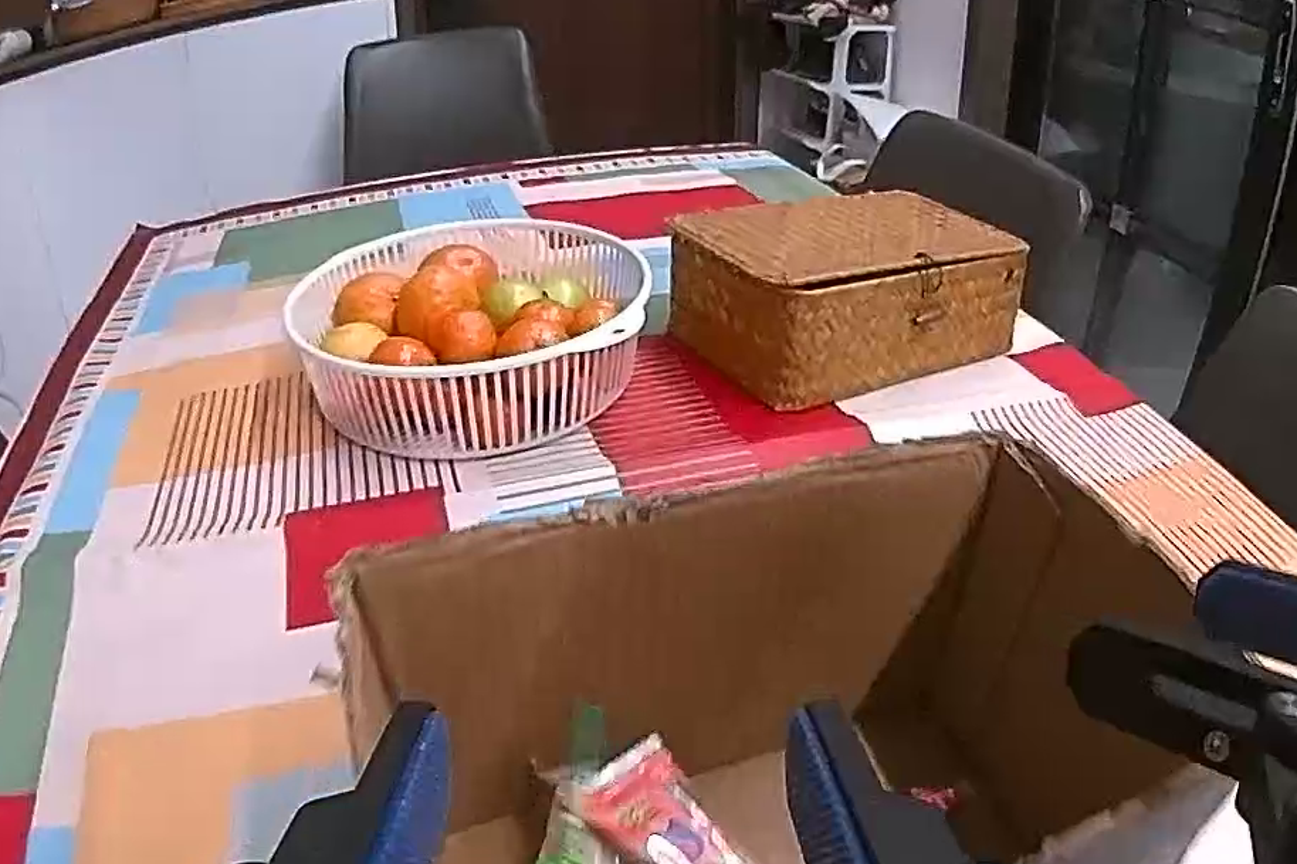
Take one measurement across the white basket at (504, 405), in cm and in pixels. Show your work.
Physical span ≈ 21.8 cm
Opposite edges: (304, 367), (645, 310)
Apparent span = √((645 − 304)² + (367 − 310)²) = 346 px
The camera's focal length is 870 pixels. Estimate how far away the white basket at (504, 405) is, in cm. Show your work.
Distance = focal length × physical span ÷ apparent span = 870 × 21.8 ÷ 346 = 54.8 cm
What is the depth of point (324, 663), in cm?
40.8
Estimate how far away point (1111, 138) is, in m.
1.485
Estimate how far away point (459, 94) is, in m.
1.535
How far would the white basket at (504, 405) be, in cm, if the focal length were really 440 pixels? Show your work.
Distance = focal length × physical span ÷ apparent span = 440 × 21.8 ÷ 346 = 27.7 cm
